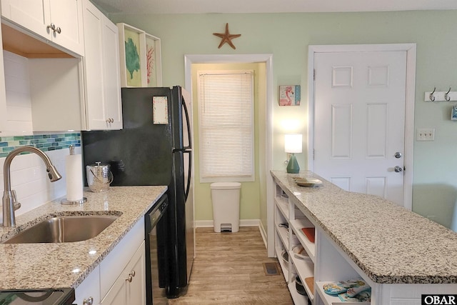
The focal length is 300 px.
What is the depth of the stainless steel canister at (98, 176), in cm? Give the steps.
Edges: (99, 161), (99, 192)
Real size ≈ 21.6 cm
Size in the image = 192 - 161 = 31 px
Distance from the camera = focal length · real size / size in the image = 300 · 21.6 / 31 = 209.0 cm
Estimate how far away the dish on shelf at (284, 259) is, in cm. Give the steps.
Edges: (283, 250), (288, 268)
Real size ≈ 16.5 cm
Size in the image = √((288 - 283)² + (268 - 250)²) = 19 px
Distance from the camera = focal length · real size / size in the image = 300 · 16.5 / 19 = 260.5 cm
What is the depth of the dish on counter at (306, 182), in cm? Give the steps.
Edges: (294, 181), (322, 183)
Real size ≈ 20.8 cm
Size in the image = √((322 - 294)² + (183 - 181)²) = 28 px
Distance from the camera = focal length · real size / size in the image = 300 · 20.8 / 28 = 222.9 cm
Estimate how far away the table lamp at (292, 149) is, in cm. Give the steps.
Edges: (293, 134), (293, 173)
Real size ≈ 38.3 cm
Size in the image = 173 - 134 = 39 px
Distance from the camera = focal length · real size / size in the image = 300 · 38.3 / 39 = 294.6 cm
